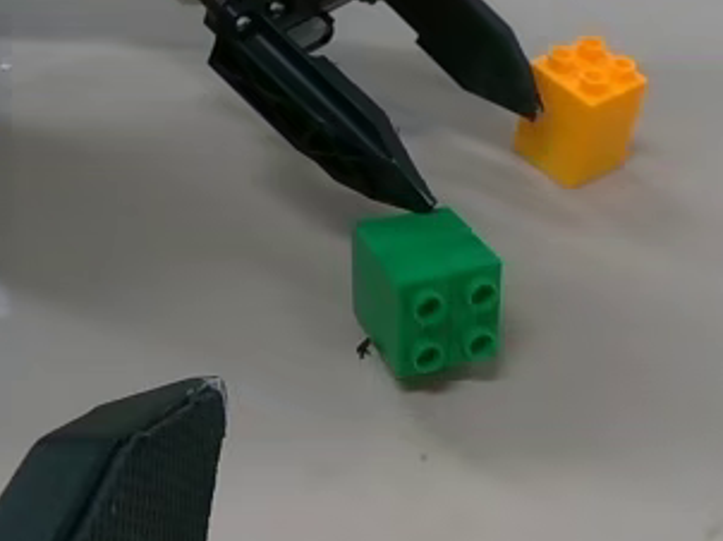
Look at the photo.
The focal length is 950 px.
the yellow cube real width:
3.3 centimeters.
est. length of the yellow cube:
4.9 centimeters.
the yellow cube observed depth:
30.6 centimeters.
